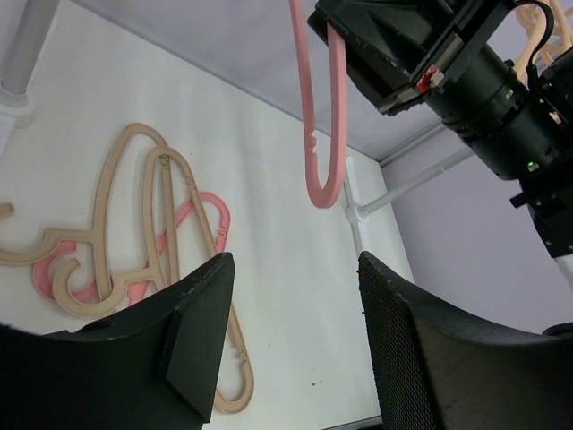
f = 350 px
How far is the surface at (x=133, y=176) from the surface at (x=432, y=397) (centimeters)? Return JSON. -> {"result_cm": 54.5}
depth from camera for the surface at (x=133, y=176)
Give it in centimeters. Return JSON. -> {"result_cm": 53.2}
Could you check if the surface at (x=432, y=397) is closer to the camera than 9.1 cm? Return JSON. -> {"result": true}
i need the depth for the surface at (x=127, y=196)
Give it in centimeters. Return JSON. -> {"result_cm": 51.2}
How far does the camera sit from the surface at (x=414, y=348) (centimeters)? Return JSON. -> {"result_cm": 7.8}
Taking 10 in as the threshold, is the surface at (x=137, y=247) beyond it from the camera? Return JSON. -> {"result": true}
